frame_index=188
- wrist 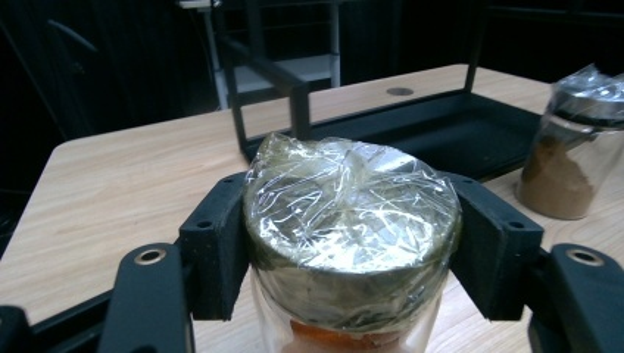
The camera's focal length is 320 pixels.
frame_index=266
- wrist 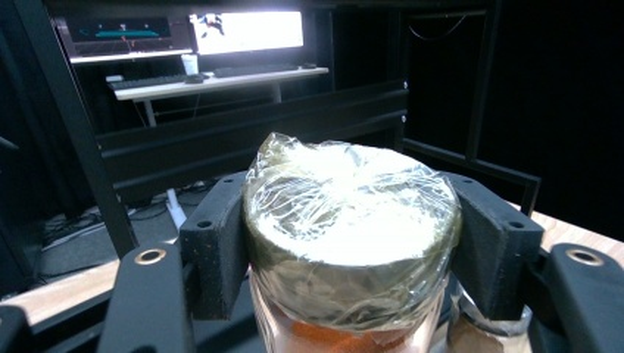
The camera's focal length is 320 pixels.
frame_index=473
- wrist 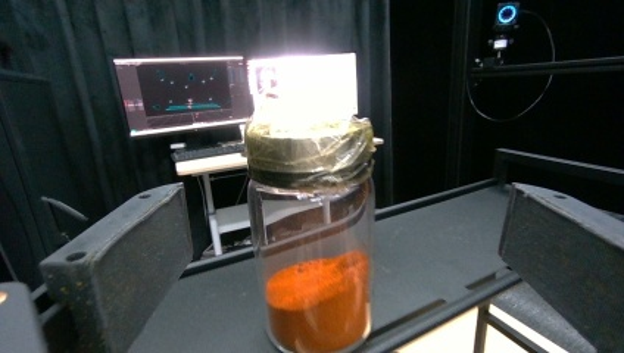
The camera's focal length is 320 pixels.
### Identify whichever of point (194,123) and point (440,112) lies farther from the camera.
Point (194,123)

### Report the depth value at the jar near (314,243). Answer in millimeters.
About 128 millimetres

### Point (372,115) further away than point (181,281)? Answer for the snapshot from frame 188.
Yes

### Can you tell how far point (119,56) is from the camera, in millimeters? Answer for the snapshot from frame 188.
About 1697 millimetres

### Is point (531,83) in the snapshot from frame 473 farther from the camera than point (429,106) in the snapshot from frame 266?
No

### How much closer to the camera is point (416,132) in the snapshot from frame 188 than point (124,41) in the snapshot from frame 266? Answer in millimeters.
1155 millimetres

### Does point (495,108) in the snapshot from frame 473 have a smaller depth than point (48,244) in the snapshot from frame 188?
No

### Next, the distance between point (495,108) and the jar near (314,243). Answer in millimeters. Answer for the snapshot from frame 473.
About 1407 millimetres

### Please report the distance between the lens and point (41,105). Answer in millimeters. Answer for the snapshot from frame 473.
About 1330 millimetres

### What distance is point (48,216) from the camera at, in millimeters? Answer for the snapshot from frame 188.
About 280 millimetres

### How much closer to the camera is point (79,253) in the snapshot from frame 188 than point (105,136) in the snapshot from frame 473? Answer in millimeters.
1401 millimetres

